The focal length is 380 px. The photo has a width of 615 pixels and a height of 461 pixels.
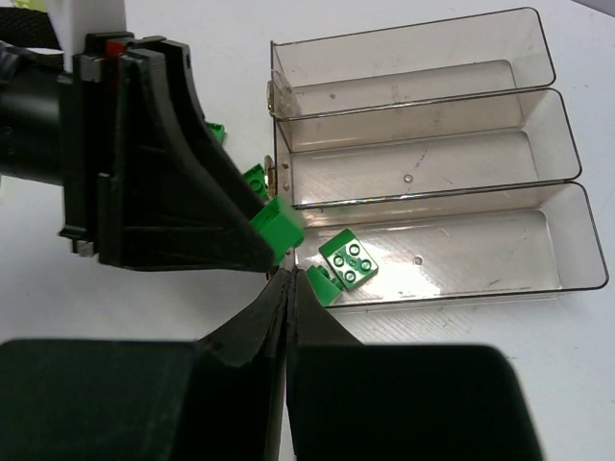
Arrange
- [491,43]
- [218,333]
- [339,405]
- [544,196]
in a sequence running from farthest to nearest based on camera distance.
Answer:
[491,43] > [544,196] > [218,333] > [339,405]

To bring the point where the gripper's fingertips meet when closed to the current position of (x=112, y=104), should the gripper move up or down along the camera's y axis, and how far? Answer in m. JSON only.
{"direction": "up", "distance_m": 0.072}

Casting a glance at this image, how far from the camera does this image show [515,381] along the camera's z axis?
0.109ft

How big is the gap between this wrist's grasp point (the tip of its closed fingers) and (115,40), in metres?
0.13

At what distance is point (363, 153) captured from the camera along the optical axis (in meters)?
0.36

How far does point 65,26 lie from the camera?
5.50 inches

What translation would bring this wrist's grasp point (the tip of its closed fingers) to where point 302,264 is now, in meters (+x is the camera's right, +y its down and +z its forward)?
(0.001, 0.009, 0.193)

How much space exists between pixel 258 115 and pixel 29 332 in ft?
1.03

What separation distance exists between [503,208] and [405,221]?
84mm

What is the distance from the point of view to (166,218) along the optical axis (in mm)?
186

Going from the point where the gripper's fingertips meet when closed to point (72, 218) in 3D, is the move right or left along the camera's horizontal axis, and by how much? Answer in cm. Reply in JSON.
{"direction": "left", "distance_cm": 10.2}

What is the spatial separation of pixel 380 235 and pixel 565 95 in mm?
221

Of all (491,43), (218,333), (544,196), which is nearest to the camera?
(218,333)

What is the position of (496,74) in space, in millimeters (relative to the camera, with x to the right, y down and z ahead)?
(184, -158, 364)

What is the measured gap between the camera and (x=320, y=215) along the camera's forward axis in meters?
0.31

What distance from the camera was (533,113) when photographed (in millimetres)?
323

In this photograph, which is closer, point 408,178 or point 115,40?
point 115,40

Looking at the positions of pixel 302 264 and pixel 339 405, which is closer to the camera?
pixel 339 405

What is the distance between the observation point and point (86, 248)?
0.575 ft

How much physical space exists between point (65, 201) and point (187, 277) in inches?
7.71

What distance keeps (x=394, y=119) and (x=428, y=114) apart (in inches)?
1.11

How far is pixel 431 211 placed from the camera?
12.57 inches

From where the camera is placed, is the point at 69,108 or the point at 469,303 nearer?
the point at 69,108

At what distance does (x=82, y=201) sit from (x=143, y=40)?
79 millimetres

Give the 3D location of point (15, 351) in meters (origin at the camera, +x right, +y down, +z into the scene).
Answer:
(-0.026, 0.010, 0.033)

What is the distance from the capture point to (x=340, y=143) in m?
0.36

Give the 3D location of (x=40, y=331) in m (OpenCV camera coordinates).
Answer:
(-0.261, 0.094, 0.364)
